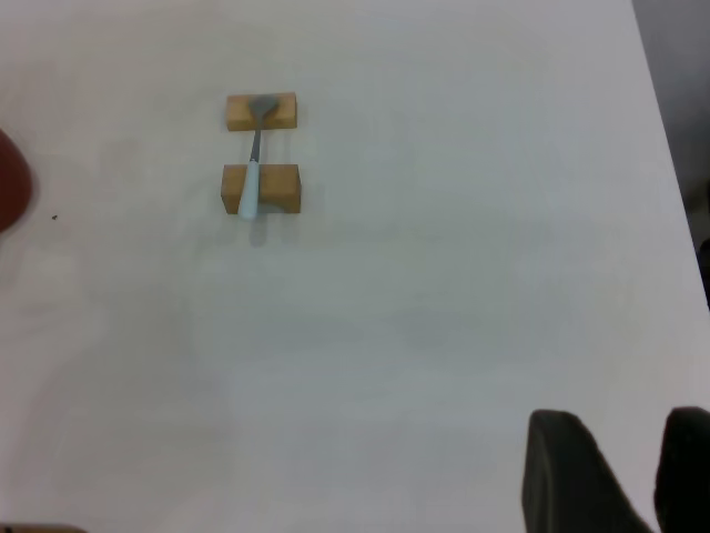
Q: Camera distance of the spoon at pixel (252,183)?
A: 53.0cm
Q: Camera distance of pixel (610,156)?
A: 58.7cm
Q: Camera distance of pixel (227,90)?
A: 62.8cm
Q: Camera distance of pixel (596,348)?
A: 49.9cm
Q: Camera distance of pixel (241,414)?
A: 47.7cm
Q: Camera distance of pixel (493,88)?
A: 62.6cm
